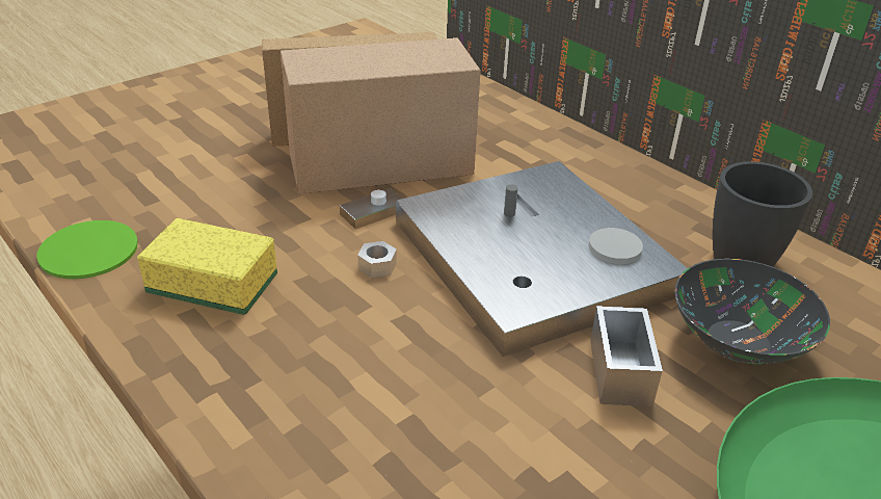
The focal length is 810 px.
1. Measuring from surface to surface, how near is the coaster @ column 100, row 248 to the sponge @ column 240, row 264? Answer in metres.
0.041
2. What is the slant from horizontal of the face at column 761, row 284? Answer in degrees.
54
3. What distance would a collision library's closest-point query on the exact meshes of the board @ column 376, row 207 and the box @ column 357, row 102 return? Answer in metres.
0.025
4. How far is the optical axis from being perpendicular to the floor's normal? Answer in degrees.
36
